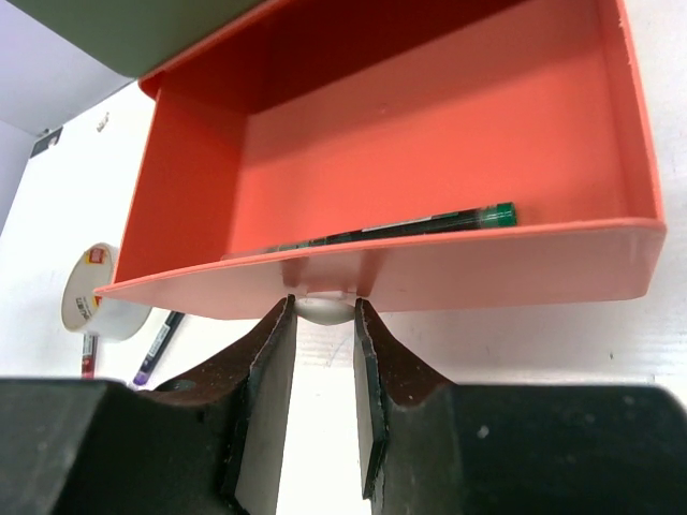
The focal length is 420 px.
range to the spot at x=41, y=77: 65 cm.
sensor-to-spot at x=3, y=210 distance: 74 cm.
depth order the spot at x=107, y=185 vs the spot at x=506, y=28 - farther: The spot at x=107, y=185.
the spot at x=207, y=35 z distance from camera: 16 cm.
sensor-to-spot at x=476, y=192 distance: 16 cm.
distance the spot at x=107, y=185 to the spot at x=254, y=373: 54 cm.
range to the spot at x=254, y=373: 8 cm.
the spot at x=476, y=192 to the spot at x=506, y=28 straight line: 7 cm.
